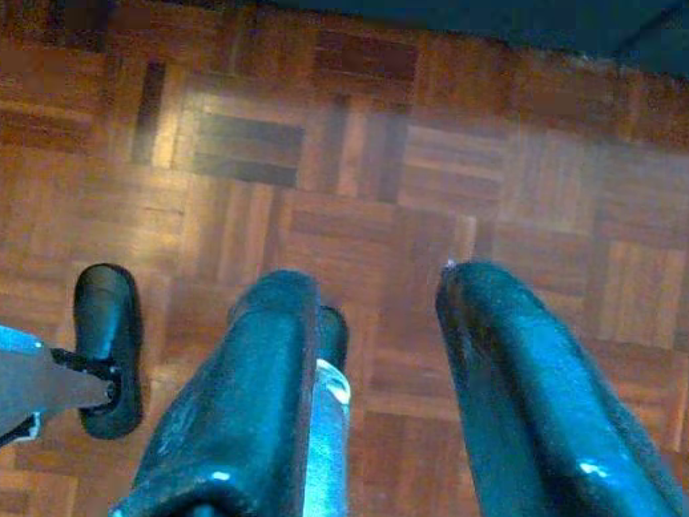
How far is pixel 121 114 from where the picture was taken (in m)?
0.655

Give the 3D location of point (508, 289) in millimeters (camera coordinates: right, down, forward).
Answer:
(25, 5, 81)

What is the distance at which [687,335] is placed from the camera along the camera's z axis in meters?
0.683

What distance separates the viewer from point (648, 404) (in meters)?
0.686

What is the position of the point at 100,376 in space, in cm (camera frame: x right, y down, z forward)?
(-24.5, 11.9, 54.2)

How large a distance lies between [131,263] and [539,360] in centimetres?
65.9

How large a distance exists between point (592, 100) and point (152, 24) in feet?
1.838

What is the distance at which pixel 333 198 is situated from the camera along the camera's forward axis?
0.668m

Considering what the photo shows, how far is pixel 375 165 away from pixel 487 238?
17.0 cm

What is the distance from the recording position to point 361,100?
667mm

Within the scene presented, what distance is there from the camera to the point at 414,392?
26.58 inches

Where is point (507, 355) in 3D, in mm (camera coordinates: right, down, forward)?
(21, 12, 68)

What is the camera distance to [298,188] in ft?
2.185

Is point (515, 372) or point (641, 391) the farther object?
point (641, 391)

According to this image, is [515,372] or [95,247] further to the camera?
[95,247]

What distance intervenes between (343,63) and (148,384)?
46.7 cm

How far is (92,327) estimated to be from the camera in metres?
0.606

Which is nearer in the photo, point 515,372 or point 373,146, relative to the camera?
point 515,372

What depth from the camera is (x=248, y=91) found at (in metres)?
0.661

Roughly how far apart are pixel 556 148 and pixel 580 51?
12.5cm

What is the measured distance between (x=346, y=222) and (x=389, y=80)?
18.6 cm
